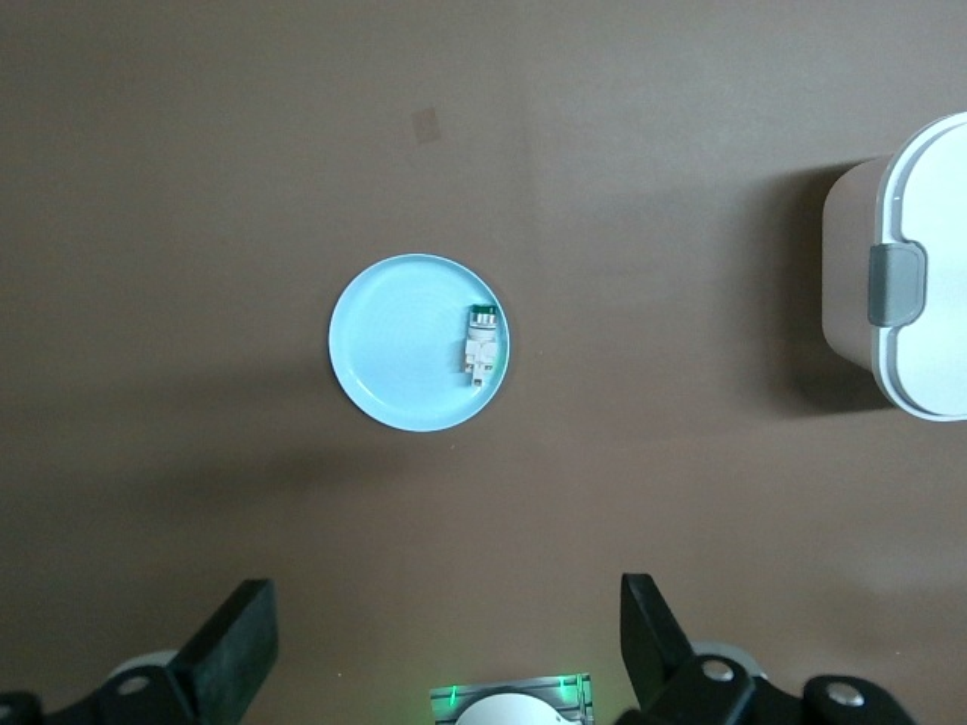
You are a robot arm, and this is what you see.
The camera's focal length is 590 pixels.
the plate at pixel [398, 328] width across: 18.6 centimetres.
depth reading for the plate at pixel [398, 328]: 61.0 centimetres.
